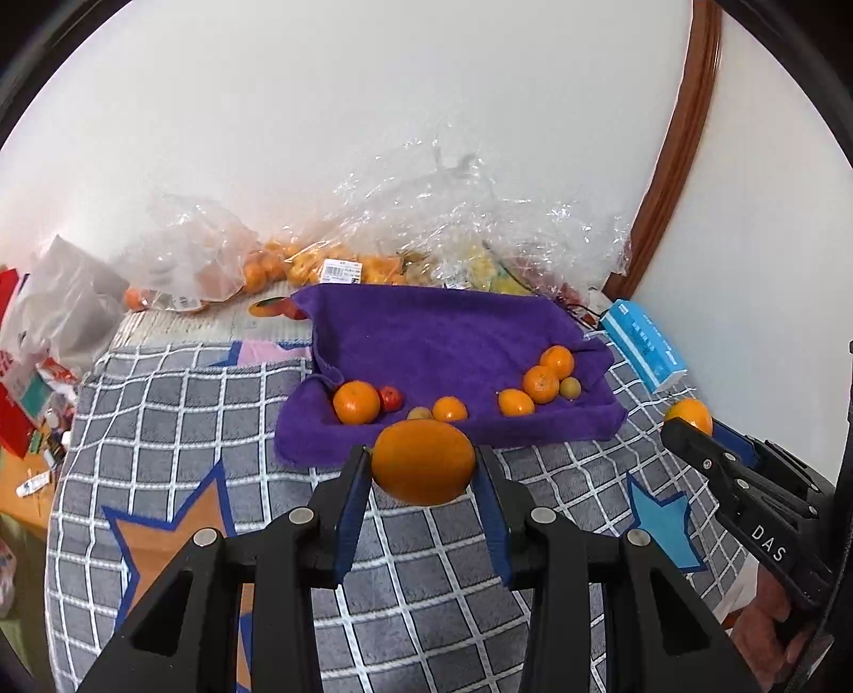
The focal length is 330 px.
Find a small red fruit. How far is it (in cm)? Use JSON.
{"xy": [392, 398], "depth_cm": 29.4}
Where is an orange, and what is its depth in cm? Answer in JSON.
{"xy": [421, 462], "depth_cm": 10.3}
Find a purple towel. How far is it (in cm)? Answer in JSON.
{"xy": [427, 343], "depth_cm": 38.2}
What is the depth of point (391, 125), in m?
0.36
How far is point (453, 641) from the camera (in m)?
0.17
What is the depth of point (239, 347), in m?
0.31
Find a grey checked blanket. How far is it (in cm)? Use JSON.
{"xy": [421, 614], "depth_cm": 17.9}
